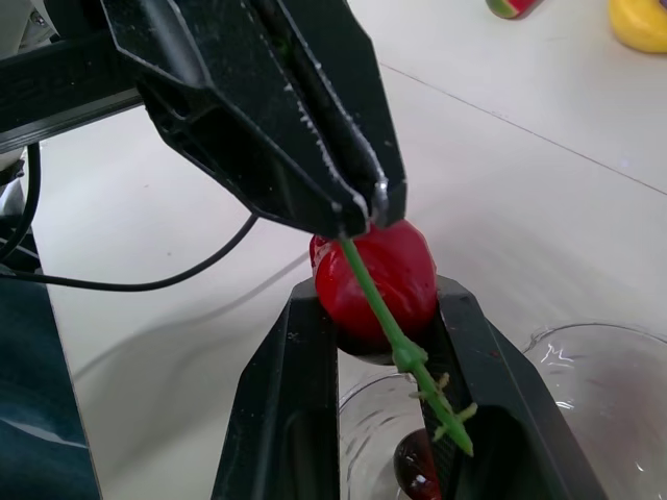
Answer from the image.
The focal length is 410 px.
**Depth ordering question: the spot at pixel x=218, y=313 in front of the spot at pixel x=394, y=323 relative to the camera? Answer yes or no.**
No

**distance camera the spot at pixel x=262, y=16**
~6.1 cm

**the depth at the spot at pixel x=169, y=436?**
~25.2 cm

